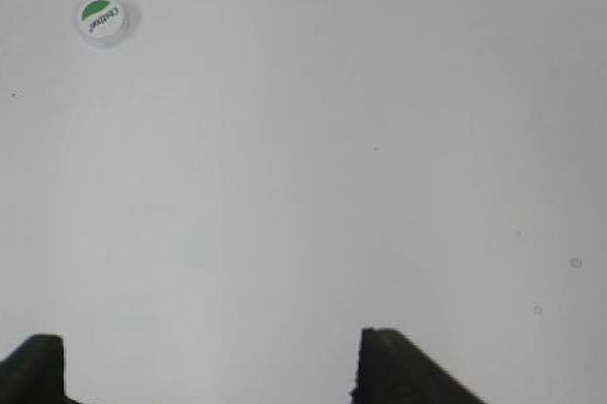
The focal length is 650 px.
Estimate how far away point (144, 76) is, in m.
0.421
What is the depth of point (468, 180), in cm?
40.7
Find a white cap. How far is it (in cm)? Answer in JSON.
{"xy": [101, 16], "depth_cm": 42.8}
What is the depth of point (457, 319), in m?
0.386
